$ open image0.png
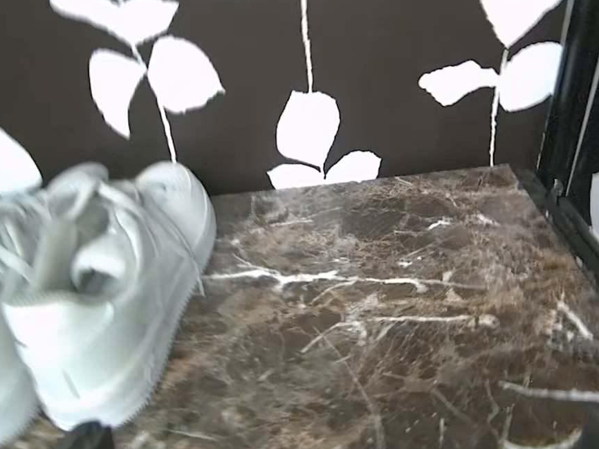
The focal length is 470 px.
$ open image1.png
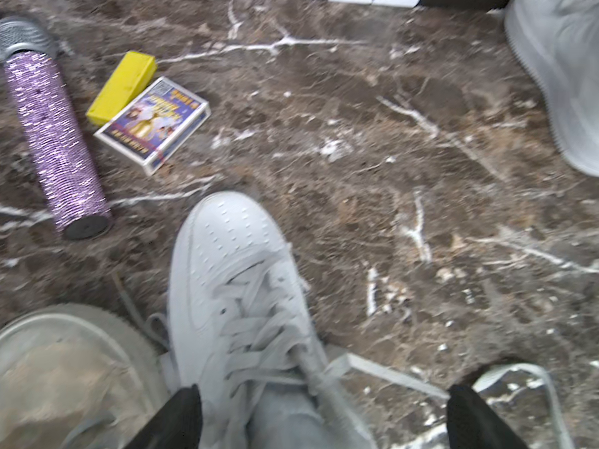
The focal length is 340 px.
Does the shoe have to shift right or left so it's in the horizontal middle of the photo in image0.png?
Right.

